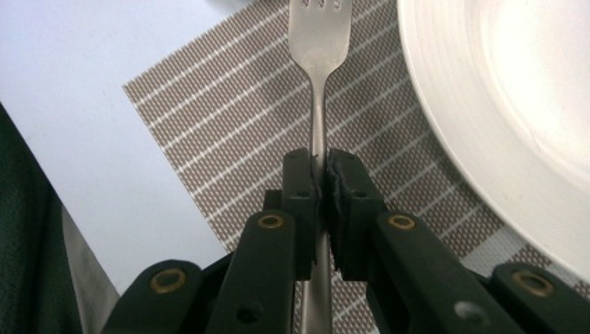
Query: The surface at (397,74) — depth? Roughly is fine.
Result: It's about 14 cm away.
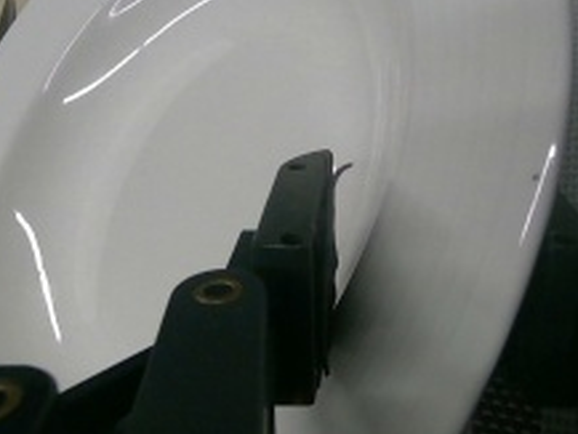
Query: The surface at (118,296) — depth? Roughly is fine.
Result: It's about 17 cm away.
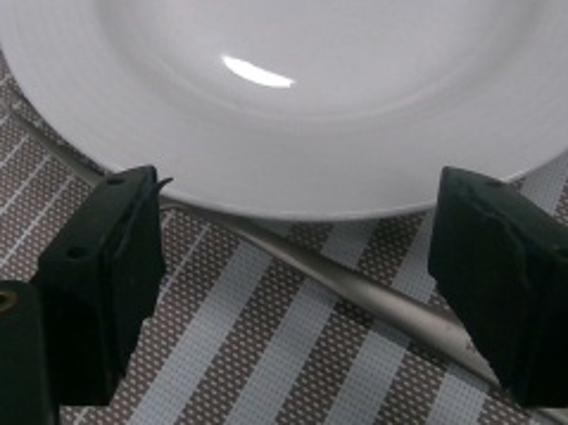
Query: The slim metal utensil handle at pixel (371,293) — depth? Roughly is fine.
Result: It's about 15 cm away.
